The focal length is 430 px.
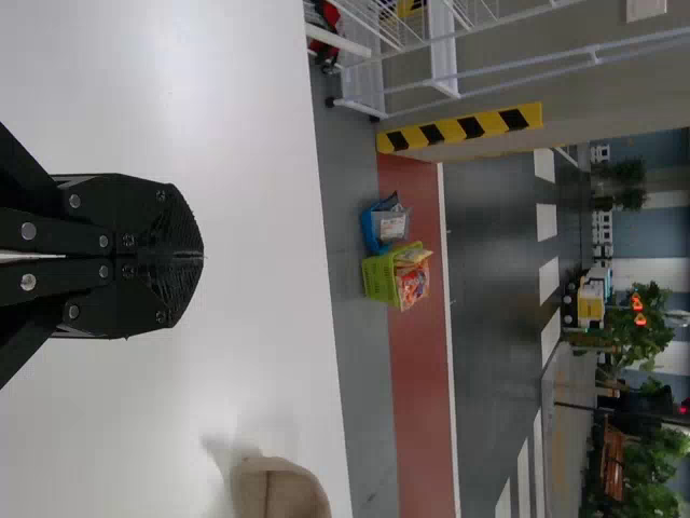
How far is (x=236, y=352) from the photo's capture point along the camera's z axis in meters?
0.372

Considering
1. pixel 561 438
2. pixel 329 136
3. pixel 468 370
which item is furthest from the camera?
pixel 561 438

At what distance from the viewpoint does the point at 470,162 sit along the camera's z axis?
3.538 m

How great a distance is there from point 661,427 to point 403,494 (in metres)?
11.491

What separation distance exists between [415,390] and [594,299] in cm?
646.8

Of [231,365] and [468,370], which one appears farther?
[468,370]

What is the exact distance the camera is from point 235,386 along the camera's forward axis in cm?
37.0

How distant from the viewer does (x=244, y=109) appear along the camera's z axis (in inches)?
15.17

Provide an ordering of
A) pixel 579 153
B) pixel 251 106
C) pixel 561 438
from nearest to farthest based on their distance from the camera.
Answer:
1. pixel 251 106
2. pixel 561 438
3. pixel 579 153

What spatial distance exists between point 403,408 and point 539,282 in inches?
172.46

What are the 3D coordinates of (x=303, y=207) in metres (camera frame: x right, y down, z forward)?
(-0.043, -0.050, 0.451)

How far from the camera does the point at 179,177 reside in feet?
1.082

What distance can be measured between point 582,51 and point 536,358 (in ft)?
16.874

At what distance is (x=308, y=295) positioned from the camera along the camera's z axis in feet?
1.490

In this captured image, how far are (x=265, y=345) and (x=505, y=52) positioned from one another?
1886 mm

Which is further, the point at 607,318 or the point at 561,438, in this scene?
the point at 607,318

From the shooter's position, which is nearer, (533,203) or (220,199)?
(220,199)

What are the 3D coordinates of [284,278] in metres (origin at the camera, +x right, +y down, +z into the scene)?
(-0.060, 0.024, 0.423)

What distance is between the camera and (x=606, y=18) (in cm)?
160.7

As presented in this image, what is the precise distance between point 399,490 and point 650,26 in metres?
2.435

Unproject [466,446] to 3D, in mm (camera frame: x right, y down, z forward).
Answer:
(953, 1496, 3289)

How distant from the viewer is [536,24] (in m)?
1.749

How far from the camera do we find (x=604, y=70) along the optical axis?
1617mm
